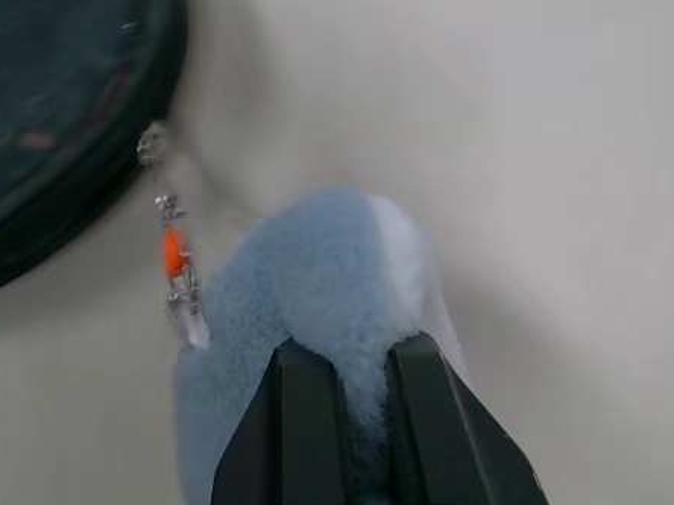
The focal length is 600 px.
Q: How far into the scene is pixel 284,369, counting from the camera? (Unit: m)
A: 0.077m.
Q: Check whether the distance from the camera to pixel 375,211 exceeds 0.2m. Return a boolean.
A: False
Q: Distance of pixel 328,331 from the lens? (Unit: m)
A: 0.081m.
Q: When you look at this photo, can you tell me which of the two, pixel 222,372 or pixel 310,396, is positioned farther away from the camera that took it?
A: Pixel 222,372.
